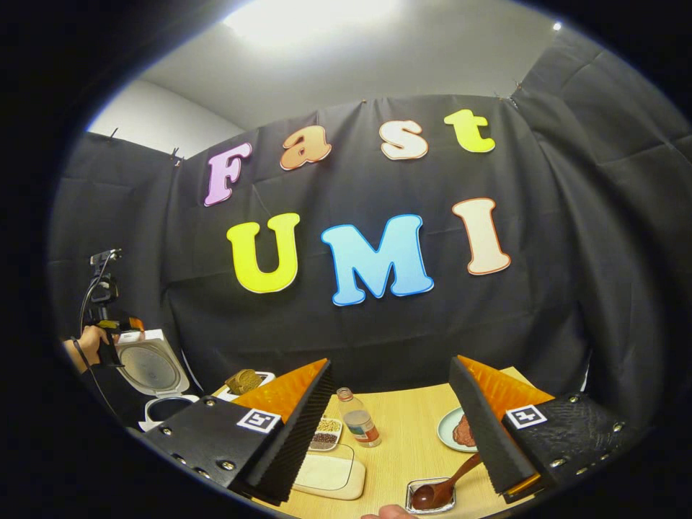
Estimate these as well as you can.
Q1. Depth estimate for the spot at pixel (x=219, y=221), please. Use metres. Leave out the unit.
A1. 0.899

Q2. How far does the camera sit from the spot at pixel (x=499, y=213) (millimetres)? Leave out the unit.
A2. 691

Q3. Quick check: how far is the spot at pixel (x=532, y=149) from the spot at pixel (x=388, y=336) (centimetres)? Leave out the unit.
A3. 107.1

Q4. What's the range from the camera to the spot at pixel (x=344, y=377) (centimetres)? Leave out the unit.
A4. 76.5

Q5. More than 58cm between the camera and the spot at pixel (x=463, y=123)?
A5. yes

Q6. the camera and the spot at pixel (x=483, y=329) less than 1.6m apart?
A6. yes

